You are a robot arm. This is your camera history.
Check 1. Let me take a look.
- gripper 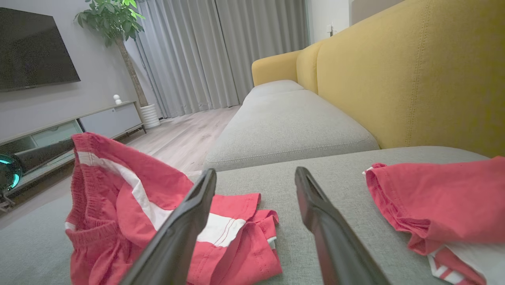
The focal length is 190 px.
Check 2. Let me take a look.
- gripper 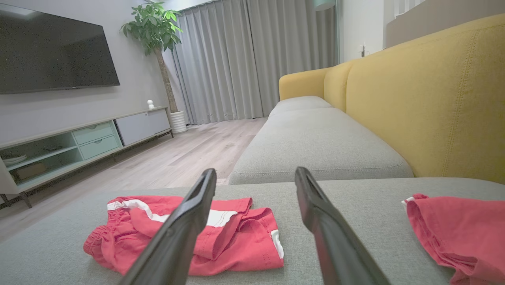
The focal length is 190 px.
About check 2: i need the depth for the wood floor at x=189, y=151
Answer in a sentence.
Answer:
It's about 221.2 cm away.
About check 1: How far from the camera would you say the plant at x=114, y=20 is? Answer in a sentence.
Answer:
I'd say 253.6 cm.
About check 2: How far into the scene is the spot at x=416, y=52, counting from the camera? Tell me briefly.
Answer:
Close to 55.9 cm.
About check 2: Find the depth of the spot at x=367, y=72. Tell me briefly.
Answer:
Roughly 96.0 cm.
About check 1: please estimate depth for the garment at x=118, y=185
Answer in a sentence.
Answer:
The depth is 27.1 cm.
